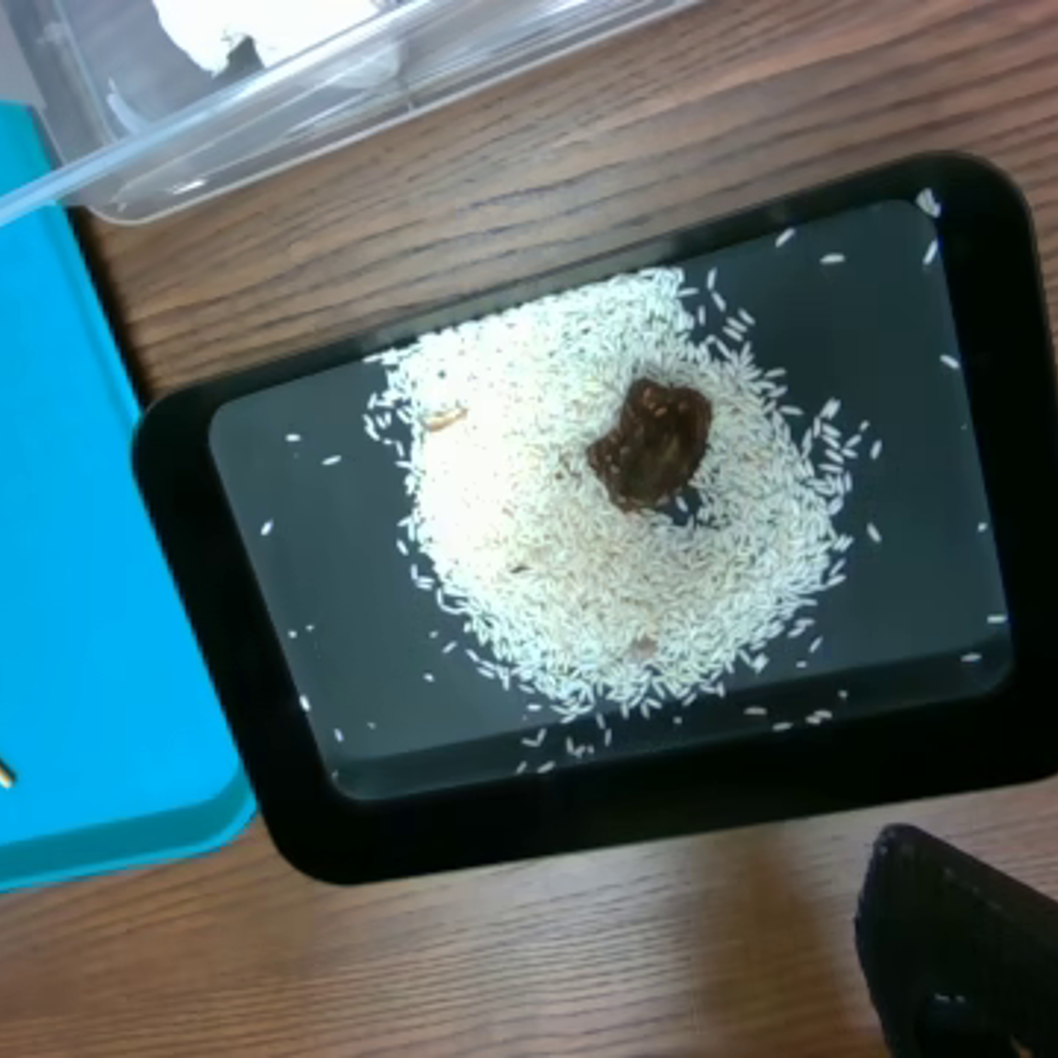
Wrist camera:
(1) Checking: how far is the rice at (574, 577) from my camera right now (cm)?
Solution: 33.3 centimetres.
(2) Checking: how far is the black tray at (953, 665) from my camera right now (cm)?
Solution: 31.7 centimetres.
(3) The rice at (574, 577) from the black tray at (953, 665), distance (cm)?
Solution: 12.9 centimetres.
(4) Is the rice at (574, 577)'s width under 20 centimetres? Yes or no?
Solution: Yes.
